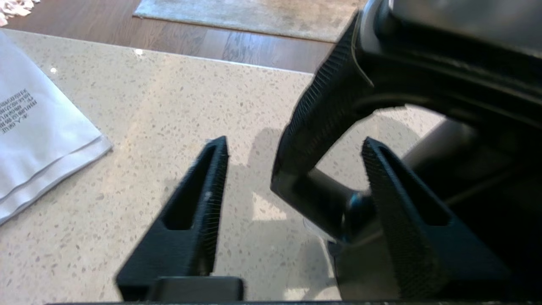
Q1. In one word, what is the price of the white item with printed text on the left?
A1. Unknown

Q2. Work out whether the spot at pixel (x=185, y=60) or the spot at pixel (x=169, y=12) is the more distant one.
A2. It's the spot at pixel (x=169, y=12).

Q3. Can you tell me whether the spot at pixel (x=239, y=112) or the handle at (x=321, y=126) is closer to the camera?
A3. The handle at (x=321, y=126).

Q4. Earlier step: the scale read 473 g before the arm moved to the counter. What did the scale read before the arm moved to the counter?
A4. 473 g

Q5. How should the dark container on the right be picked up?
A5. Grip it firmly by its handle and keep it upright while lifting.

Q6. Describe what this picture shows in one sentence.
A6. Two black gripper fingers reach toward a dark object with a curved handle on a pale speckled countertop, with a white printed item on the left and a wood floor and rug beyond.

